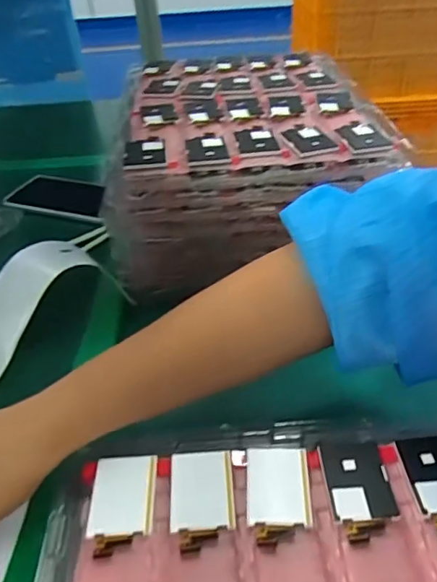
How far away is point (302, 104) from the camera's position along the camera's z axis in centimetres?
50.5

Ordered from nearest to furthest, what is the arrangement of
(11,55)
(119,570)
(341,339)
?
(119,570), (341,339), (11,55)

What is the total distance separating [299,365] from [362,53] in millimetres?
1117

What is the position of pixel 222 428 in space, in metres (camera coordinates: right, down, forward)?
(0.002, 0.088, 0.335)

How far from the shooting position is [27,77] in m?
1.021

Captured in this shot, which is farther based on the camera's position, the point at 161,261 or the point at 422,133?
the point at 422,133

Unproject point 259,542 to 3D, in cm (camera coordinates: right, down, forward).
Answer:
(2.1, 13.0, 27.2)

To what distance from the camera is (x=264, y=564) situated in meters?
0.270

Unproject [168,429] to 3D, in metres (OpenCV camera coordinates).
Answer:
(-0.032, 0.089, 0.337)

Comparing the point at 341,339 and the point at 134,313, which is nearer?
the point at 341,339

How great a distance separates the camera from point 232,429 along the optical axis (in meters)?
0.336

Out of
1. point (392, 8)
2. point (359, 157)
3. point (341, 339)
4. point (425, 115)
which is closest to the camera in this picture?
point (341, 339)

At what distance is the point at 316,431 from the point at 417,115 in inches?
46.79

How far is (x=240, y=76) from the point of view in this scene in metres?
0.572

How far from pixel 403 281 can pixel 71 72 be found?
0.962 meters

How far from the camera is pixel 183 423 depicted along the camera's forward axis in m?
0.339

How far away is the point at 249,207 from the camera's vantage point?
441mm

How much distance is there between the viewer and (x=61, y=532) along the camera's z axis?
0.961ft

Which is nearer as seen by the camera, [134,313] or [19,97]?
[134,313]

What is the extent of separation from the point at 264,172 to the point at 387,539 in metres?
0.274

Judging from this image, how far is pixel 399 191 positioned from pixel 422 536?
18.3cm

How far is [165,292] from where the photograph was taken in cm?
49.6

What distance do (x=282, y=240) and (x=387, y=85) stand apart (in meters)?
1.029
